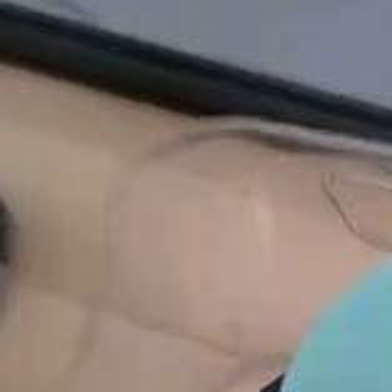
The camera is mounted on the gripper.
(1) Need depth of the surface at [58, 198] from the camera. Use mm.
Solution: Roughly 358 mm.
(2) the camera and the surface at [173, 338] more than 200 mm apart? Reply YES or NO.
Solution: YES.
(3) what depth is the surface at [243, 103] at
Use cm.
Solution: 35.7 cm, roughly.
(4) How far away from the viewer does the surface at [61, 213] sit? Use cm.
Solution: The camera is 35.2 cm from the surface at [61, 213].
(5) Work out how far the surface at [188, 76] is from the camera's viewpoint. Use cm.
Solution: About 36.8 cm.
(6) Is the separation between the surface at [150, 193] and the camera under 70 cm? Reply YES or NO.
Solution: YES.
